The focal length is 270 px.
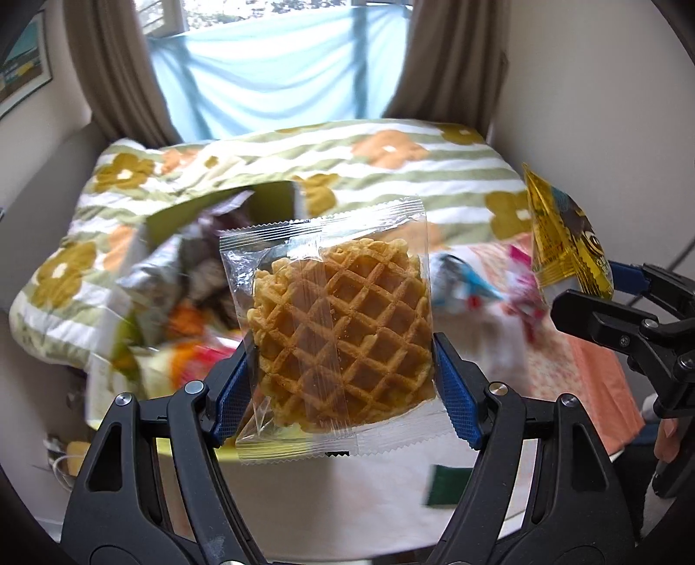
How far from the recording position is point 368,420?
0.093 meters

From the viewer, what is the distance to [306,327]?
0.326 feet

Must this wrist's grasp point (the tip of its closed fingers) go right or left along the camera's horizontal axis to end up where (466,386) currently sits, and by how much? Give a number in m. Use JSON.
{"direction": "right", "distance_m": 0.039}

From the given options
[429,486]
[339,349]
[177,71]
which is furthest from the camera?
[177,71]

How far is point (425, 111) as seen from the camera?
1.177m

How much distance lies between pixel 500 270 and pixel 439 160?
66.1 cm

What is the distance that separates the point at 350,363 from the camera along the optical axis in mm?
96

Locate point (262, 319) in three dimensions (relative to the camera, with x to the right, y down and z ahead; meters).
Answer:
(-0.034, 0.021, 0.101)

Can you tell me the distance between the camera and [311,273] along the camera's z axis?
0.347 ft

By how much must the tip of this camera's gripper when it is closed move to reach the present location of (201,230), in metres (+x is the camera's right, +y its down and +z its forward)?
(-0.168, -0.077, 0.142)

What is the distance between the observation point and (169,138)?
1116 mm

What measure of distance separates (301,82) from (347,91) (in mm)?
253

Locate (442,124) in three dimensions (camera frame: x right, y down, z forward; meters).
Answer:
(0.466, -0.699, 1.123)

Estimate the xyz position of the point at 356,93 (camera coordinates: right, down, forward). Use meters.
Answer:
(0.046, -0.935, 1.229)

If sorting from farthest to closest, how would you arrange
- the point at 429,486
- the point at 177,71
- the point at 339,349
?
the point at 177,71
the point at 429,486
the point at 339,349

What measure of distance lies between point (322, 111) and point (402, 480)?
5.027 feet

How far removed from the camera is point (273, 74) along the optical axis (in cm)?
107.5

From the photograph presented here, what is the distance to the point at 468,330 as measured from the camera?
12.64 inches

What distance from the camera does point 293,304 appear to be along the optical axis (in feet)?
0.333

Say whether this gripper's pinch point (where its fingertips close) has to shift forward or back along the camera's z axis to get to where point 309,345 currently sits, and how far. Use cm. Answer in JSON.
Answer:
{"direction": "back", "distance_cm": 3.3}

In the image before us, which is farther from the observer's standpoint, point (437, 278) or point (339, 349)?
point (437, 278)

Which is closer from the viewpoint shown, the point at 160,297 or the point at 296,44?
the point at 160,297

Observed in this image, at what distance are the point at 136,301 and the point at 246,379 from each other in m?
0.282

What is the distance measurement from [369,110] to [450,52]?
1.889ft

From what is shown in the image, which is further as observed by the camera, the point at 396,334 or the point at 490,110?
the point at 490,110

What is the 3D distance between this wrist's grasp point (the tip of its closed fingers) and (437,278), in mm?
215

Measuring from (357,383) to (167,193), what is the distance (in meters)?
1.085
